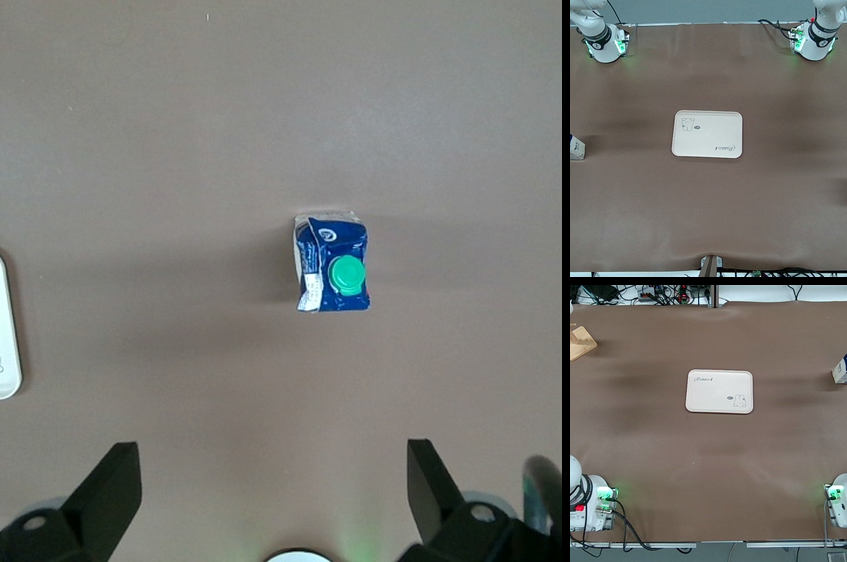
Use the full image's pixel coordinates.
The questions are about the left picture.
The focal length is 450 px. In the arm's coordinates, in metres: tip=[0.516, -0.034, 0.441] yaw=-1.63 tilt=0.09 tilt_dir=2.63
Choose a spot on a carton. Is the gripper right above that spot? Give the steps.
Carton: pixel (331, 266)
Spot straight below the gripper: (300, 293)
Offset right in the image ~ 0.028 m
Offset up in the image ~ 0.026 m
Image right, in the arm's axes = (cos(yaw), sin(yaw)) = (cos(-1.63), sin(-1.63)) = (-0.059, -0.998)
Image up, in the arm's axes = (-sin(yaw), cos(yaw)) = (0.998, -0.059)
Move = offset right * image right + offset up * image up = 0.028 * (-0.059, -0.998) + 0.026 * (0.998, -0.059) = (0.024, -0.029) m
Target = tip + move = (0.516, -0.034) + (0.024, -0.029) = (0.540, -0.063) m
Length of the move = sqrt(0.024**2 + (-0.029)**2) = 0.038 m
Lined up (within 0.02 m)? 0.038 >= 0.02, so no
